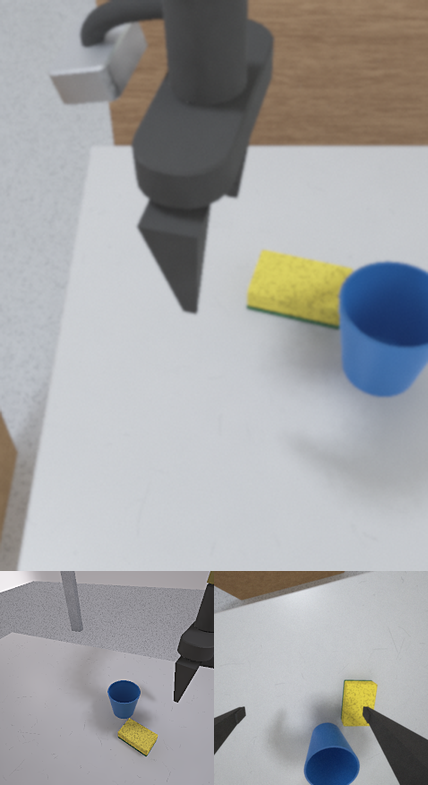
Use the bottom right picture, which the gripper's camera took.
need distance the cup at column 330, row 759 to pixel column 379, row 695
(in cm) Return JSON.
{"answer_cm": 16.0}
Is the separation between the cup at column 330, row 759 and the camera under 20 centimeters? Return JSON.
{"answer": false}
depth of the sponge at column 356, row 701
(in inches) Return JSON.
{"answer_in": 10.6}
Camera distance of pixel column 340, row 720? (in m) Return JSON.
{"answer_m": 0.308}
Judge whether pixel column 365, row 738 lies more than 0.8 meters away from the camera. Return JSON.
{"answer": false}
